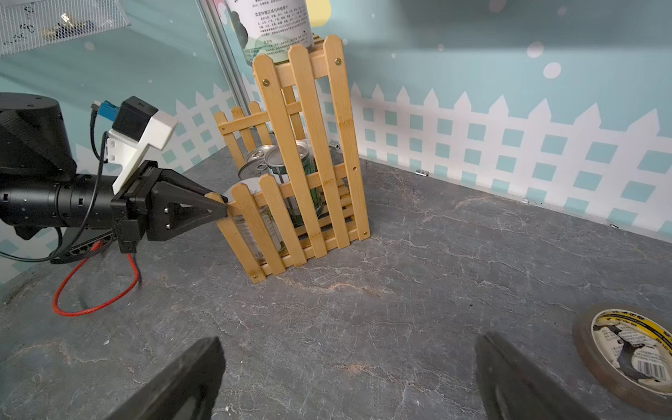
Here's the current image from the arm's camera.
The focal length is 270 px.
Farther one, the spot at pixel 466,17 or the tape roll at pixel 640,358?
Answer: The spot at pixel 466,17
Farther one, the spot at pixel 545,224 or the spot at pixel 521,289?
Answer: The spot at pixel 545,224
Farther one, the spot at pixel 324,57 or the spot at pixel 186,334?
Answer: The spot at pixel 186,334
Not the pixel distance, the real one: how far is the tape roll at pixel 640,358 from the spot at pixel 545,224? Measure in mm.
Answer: Approx. 204 mm
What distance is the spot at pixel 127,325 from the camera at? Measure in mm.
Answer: Approx. 443 mm
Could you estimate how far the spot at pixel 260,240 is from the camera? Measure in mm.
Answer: Approx. 408 mm
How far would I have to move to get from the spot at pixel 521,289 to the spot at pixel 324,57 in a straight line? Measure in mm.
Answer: Approx. 380 mm
